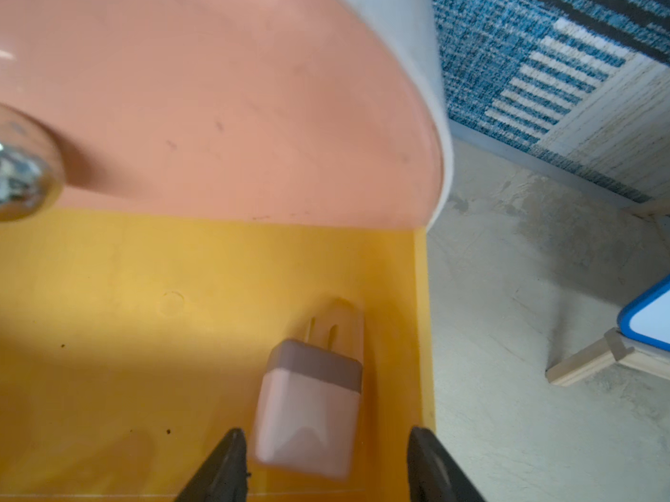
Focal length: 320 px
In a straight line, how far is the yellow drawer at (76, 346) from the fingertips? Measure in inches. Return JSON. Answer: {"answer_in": 6}
